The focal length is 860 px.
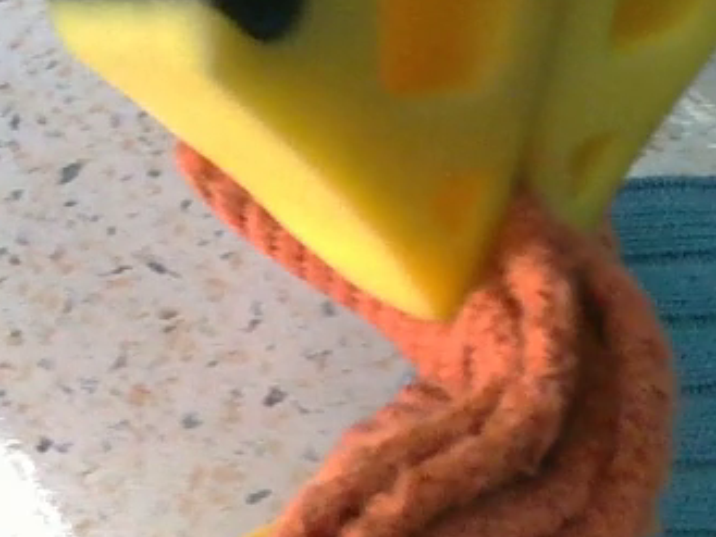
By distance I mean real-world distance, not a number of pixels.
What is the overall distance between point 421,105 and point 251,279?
0.100m

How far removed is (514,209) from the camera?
64mm

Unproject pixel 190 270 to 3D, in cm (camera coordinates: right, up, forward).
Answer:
(-3.0, 0.0, 15.2)

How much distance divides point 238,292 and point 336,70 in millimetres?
104

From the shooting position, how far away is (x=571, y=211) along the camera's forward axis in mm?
69

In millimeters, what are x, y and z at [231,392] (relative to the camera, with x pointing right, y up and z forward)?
(-21, -20, 142)

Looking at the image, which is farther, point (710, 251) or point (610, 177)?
point (710, 251)

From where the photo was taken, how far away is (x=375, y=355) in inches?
5.53

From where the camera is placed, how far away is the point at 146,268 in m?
0.153

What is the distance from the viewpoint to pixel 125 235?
0.514 feet

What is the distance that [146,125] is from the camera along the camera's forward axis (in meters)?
0.165

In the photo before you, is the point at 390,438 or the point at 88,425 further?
the point at 88,425

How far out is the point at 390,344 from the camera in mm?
141

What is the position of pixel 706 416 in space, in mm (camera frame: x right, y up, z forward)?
(48, -20, 118)

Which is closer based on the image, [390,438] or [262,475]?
[390,438]

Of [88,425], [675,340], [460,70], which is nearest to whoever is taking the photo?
[460,70]

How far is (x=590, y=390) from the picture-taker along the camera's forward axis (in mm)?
60

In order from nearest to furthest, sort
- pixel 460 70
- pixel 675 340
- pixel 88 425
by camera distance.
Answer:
pixel 460 70 < pixel 675 340 < pixel 88 425

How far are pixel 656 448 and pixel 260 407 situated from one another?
91mm

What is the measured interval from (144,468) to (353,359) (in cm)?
3.8

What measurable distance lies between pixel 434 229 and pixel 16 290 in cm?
11.7

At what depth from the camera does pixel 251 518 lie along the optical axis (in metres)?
0.134
